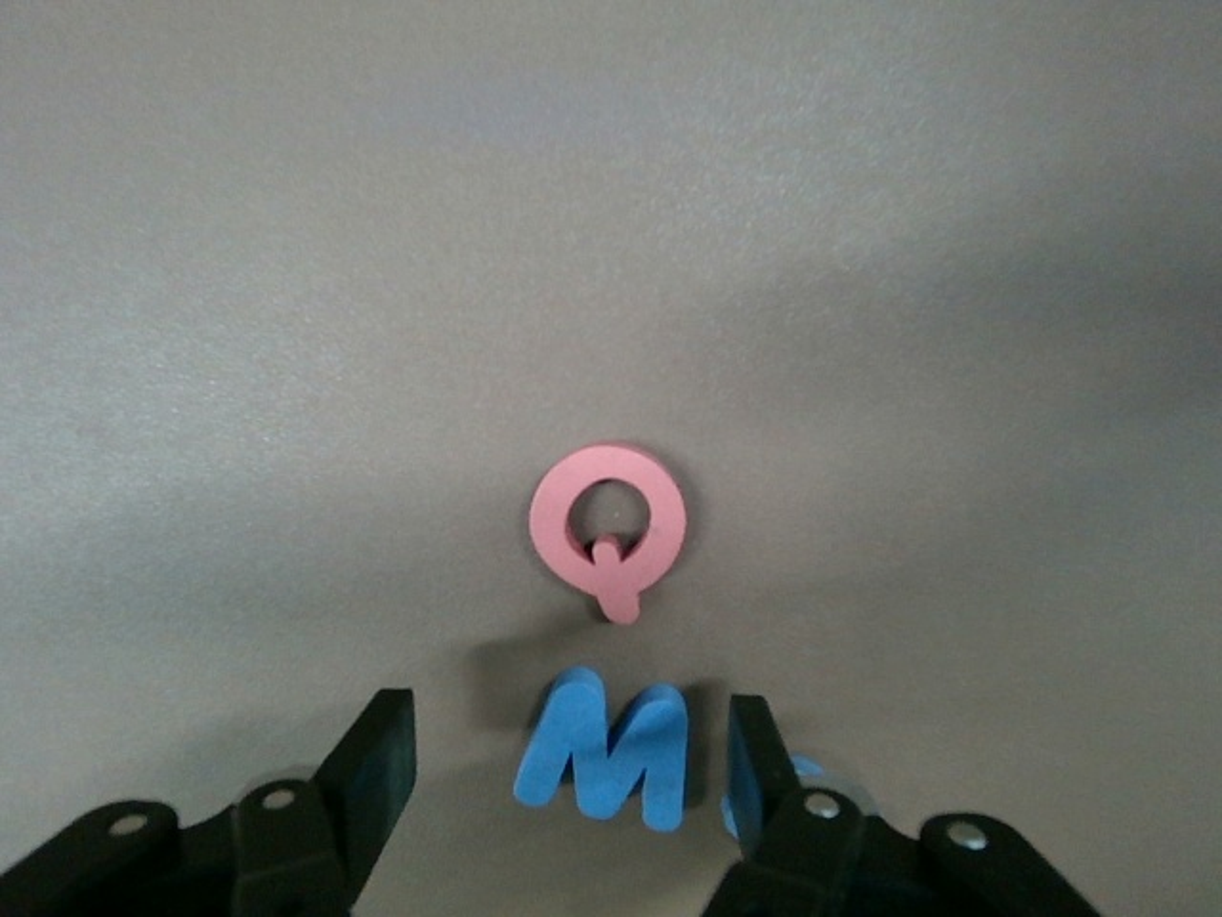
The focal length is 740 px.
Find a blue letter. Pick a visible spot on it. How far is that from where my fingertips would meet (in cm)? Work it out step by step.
Where the fingertips would meet: at (570, 746), depth ≈ 16.4 cm
Blue letter: at (646, 744), depth ≈ 16.0 cm
Ahead = object depth - fingertip depth = 16.0 - 16.4 = -0.4 cm
Right of the fingertips ≈ 1.7 cm
Down from the fingertips ≈ -0.2 cm
Total distance = sqrt(ahead^2 + right^2 + down^2) = sqrt((-0.4)^2 + 1.7^2 + (-0.2)^2) = 1.8 cm
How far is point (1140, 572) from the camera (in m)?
0.16
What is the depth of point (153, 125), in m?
0.15
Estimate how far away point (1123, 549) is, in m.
0.16
